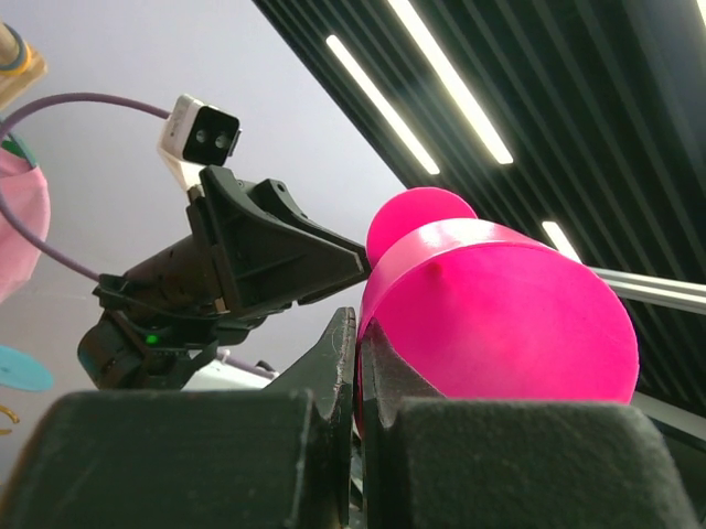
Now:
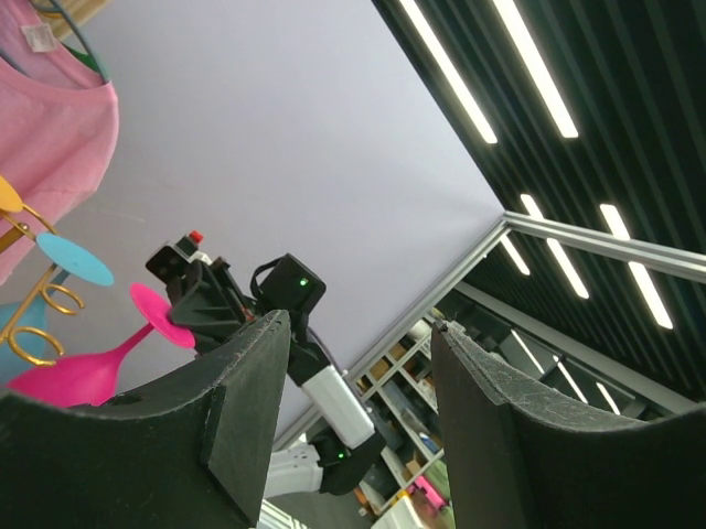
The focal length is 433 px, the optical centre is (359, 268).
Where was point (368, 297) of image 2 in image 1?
hidden
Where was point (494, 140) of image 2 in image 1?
[437, 172]
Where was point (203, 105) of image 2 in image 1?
[141, 176]
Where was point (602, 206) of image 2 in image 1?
[544, 224]
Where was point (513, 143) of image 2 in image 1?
[458, 177]
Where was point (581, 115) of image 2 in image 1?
[514, 143]
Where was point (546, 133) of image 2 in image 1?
[484, 163]
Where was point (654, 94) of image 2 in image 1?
[575, 121]
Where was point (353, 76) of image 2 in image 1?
[291, 134]
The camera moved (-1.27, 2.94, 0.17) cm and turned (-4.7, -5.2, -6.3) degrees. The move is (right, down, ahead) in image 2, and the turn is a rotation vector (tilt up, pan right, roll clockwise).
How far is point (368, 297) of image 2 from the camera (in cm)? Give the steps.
Same point in image 1: hidden, so can't triangulate
Estimated depth ≈ 98.3 cm
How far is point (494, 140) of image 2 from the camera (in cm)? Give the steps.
Same point in image 1: (437, 172)
Lens distortion: small
Without the rotation = (437, 172) rotated by (4.7, 5.2, 6.3) degrees = (493, 143)
Shift in y = 143 - 140 = 3 px, too small to triangulate
Estimated depth ≈ 305.5 cm
